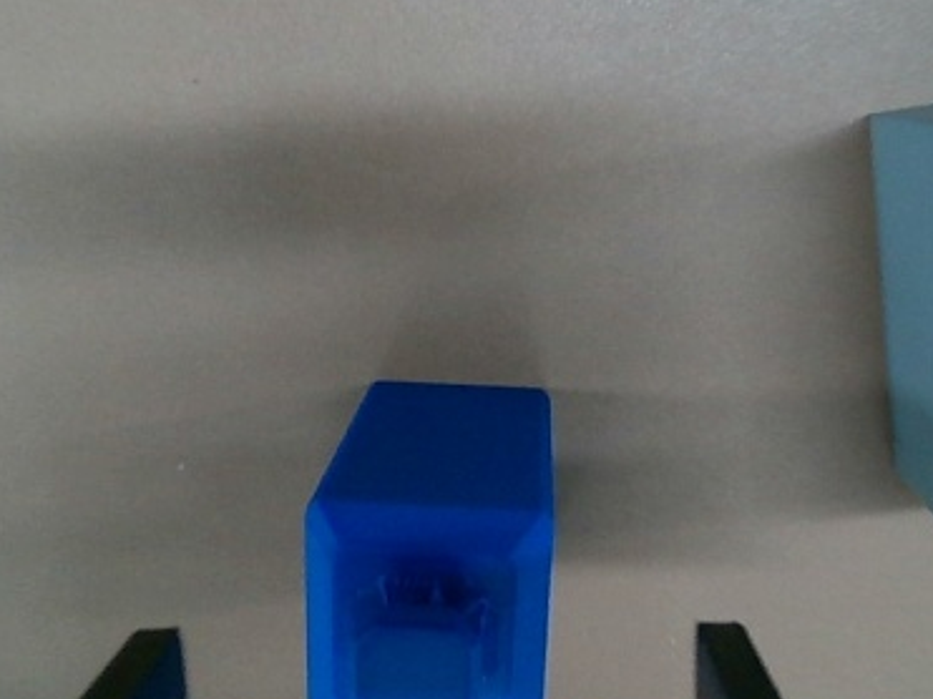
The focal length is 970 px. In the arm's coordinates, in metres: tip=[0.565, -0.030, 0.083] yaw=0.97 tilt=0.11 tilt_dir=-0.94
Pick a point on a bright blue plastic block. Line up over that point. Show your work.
Bright blue plastic block: at (433, 501)
Going straight down, the gripper lands at: (460, 564)
Gap right in the picture ≈ -0.005 m
Gap up in the picture ≈ 0.011 m
Picture right, in the arm's axes = (cos(yaw), sin(yaw)) = (cos(0.97), sin(0.97)) = (0.565, 0.825)
Picture up, in the arm's axes = (-sin(yaw), cos(yaw)) = (-0.825, 0.565)
Move = gap right × picture right + gap up × picture up = -0.005 × (0.565, 0.825) + 0.011 × (-0.825, 0.565) = (-0.012, 0.002) m
New position = tip + move = (0.565, -0.030) + (-0.012, 0.002) = (0.553, -0.028) m
Length of the move = √((-0.012)² + 0.002²) = 0.012 m
Lined up already (within 0.02 m)? 0.012 < 0.02, so yes
